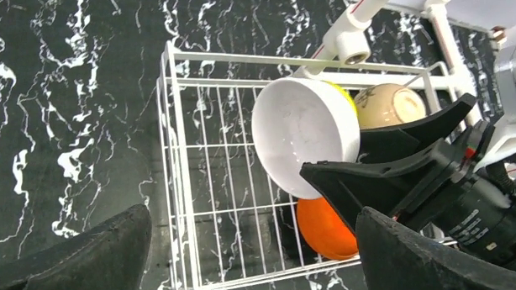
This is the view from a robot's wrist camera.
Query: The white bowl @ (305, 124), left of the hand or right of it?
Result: It's right for the white bowl @ (305, 124).
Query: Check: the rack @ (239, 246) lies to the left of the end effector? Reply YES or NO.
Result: YES
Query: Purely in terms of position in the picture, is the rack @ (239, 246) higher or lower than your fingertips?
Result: The rack @ (239, 246) is lower in the picture.
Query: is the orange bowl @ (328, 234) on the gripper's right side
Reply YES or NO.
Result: YES
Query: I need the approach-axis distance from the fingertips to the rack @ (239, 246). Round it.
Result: 0.15 meters more.
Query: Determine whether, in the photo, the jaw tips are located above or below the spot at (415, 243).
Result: In the photo, the jaw tips are above the spot at (415, 243).
